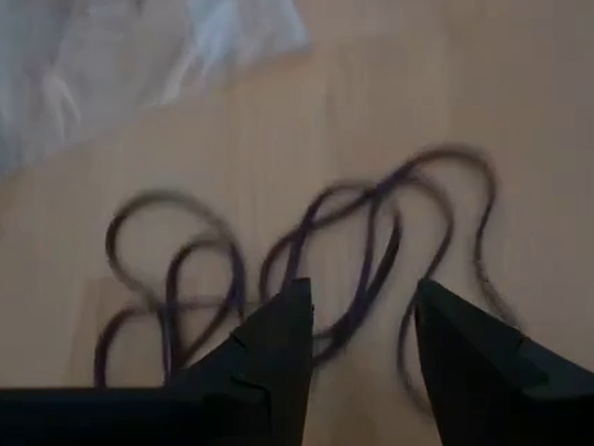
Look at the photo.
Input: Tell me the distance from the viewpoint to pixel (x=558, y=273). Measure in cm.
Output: 12.3 cm
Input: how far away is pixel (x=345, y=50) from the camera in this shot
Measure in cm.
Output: 17.0 cm
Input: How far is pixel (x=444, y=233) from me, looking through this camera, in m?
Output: 0.135 m
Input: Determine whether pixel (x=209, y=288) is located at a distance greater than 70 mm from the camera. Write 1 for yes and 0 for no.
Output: 1
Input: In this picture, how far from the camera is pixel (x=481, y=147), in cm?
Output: 14.2 cm
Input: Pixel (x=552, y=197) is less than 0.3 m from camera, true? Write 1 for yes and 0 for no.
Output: 1
